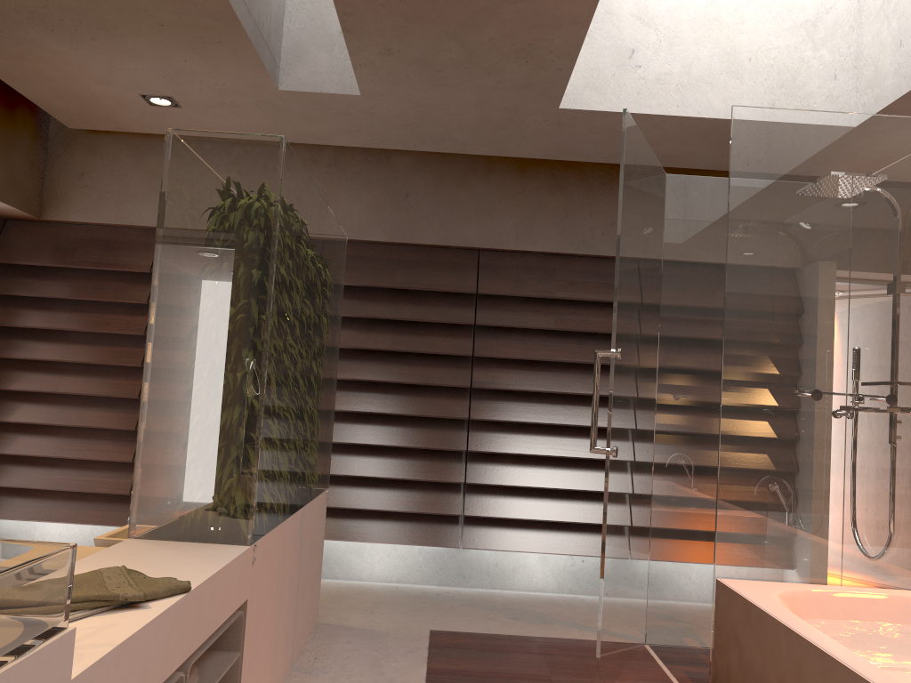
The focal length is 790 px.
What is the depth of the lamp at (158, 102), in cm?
407.5
